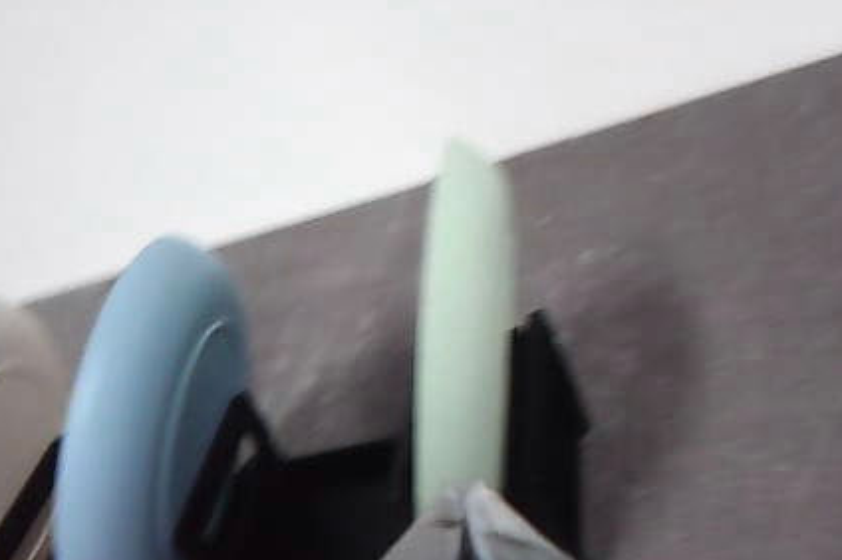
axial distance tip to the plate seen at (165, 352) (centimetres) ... 23.2
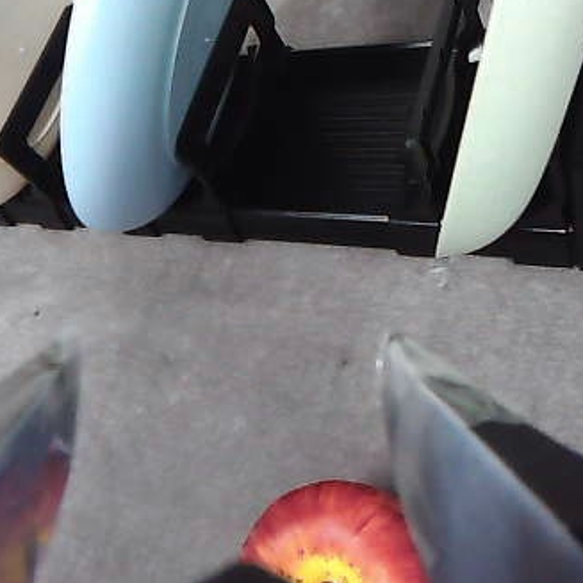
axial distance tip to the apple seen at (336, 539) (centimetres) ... 8.1
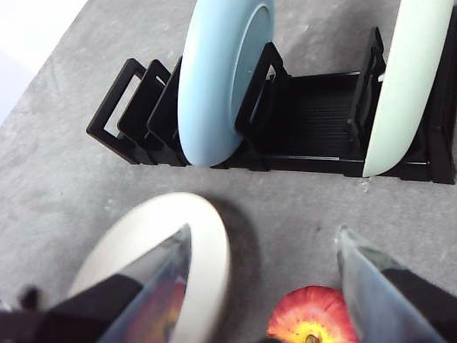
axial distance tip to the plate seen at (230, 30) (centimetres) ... 18.7
